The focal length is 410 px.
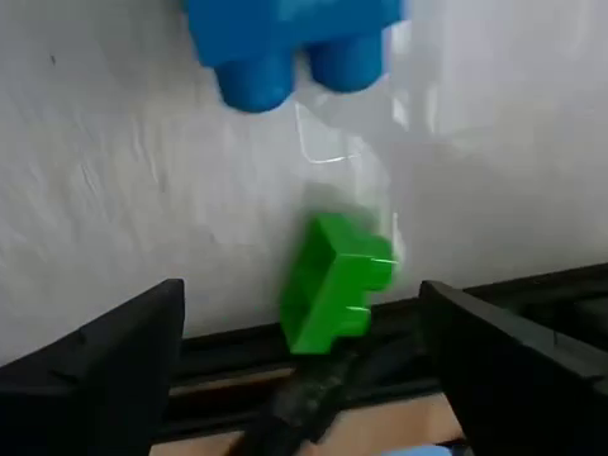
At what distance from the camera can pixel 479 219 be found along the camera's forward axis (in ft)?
0.731

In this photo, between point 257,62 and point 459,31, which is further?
point 459,31

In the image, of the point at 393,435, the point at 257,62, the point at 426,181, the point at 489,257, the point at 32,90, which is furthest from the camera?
the point at 393,435

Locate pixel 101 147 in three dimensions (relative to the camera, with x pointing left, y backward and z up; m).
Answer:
(0.088, -0.172, 0.035)

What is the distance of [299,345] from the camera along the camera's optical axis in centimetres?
20.7

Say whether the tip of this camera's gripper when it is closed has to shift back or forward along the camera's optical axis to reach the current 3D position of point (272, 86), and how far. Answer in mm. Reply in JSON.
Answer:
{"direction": "forward", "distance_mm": 26}

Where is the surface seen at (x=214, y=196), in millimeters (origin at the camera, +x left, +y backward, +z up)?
(43, -193, 15)

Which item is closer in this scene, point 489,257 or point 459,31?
point 459,31

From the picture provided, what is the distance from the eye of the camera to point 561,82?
0.187 m

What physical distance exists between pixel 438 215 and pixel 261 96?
122mm

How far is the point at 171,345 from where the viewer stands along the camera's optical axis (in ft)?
0.290

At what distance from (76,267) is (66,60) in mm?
105

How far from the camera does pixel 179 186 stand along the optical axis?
188mm

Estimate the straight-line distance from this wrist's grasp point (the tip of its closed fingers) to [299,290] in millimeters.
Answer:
104

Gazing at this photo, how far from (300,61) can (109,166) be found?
0.095m

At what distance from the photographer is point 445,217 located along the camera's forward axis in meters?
0.219

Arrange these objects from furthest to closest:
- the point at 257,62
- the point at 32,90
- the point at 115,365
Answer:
the point at 32,90 → the point at 257,62 → the point at 115,365

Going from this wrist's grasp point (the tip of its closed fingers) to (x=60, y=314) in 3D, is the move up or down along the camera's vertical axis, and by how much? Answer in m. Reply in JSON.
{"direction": "down", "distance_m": 0.030}

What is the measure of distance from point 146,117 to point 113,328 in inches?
4.77

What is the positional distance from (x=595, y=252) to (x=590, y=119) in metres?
0.088

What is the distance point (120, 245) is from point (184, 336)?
73mm

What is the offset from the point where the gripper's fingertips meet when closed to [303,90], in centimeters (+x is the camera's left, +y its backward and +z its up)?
(0.1, -6.2, 7.6)

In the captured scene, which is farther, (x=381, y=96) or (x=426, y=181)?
(x=426, y=181)

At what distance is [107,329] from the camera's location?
7.0cm

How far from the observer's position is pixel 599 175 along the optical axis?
0.716 feet

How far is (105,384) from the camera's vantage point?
0.198 feet

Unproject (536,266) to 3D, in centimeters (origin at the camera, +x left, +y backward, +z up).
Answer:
(-13.3, -24.8, -2.2)
